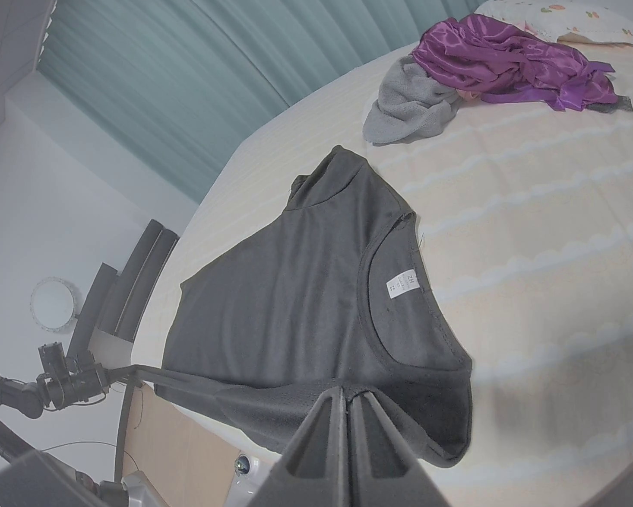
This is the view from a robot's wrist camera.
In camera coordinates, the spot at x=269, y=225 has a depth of 44 cm.
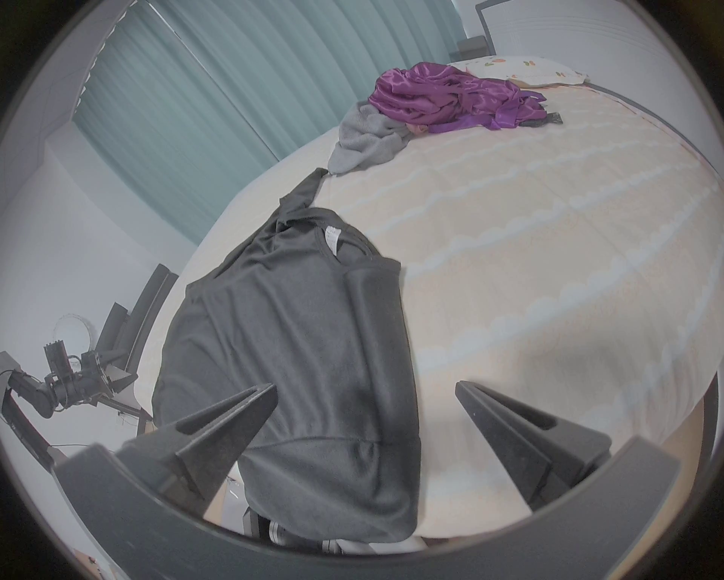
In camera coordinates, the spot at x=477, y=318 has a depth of 12 cm.
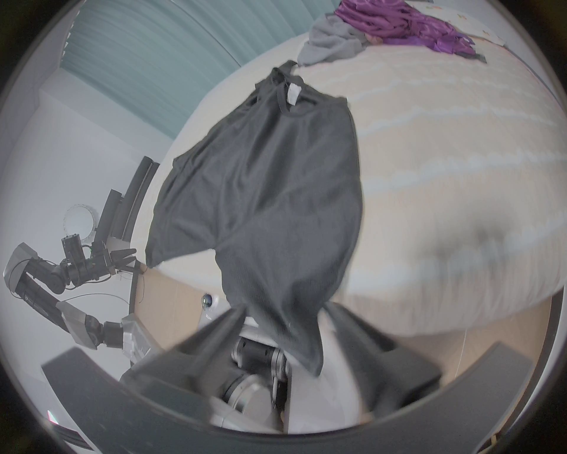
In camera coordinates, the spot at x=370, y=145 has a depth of 14 cm.
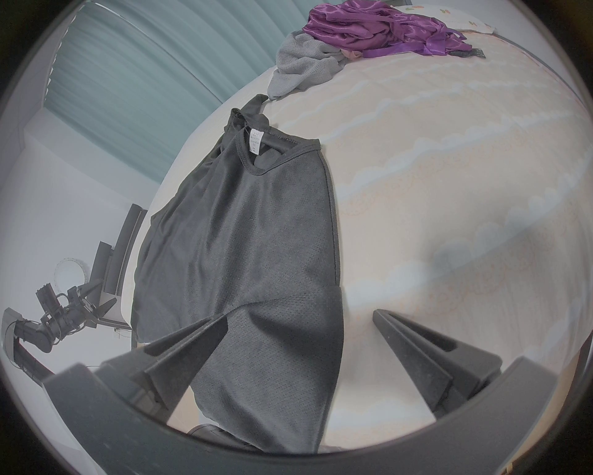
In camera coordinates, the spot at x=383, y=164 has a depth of 11 cm.
